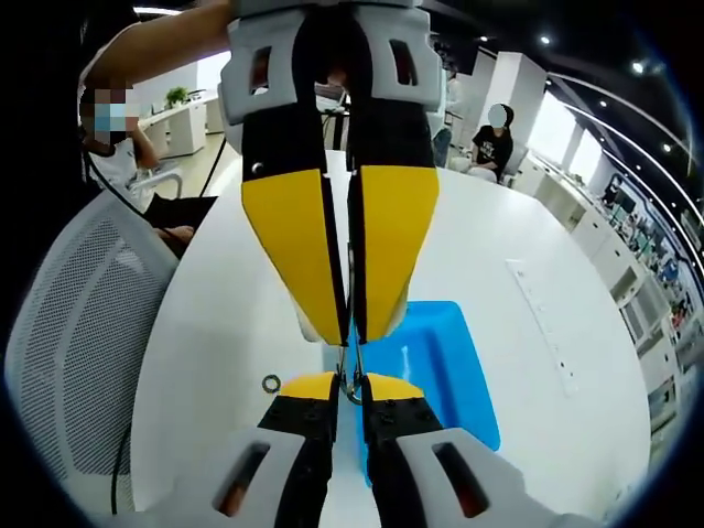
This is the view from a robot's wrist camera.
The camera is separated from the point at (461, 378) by 19.9 cm.
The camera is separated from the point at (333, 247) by 6.1 cm.
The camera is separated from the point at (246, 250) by 31.2 cm.
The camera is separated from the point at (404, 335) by 25.2 cm.
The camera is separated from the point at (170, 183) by 173.3 cm.
